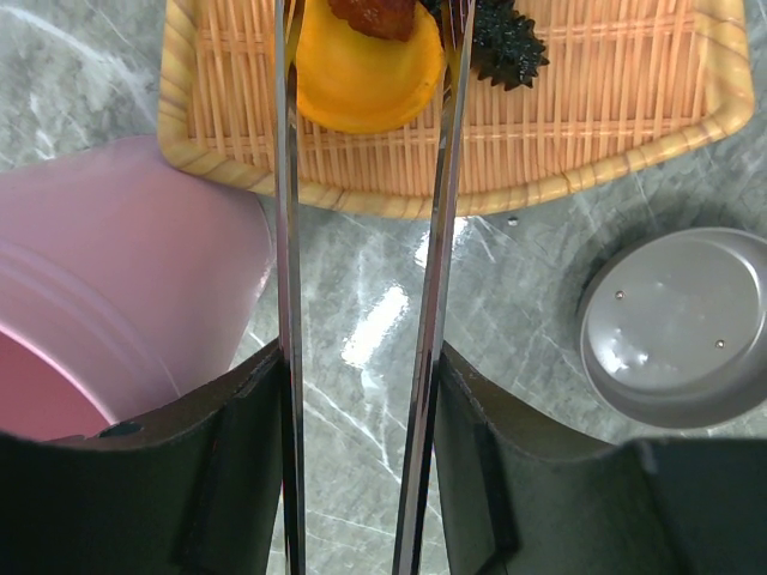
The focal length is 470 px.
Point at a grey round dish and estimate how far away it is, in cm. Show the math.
Position in the image: (675, 340)
Edge pixels: (673, 232), (673, 428)
Span in the image = 428 - 232 = 196 px
Actual span ~ 10.6 cm
Distance = focal length * actual span / span in the image = 470 * 10.6 / 196 = 25.4 cm
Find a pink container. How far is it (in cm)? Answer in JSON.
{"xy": [137, 262], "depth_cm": 12.2}
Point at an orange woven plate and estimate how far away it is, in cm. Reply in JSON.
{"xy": [645, 83], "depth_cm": 19.4}
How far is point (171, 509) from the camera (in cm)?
6.2
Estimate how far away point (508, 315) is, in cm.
26.4
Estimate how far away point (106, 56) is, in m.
0.201
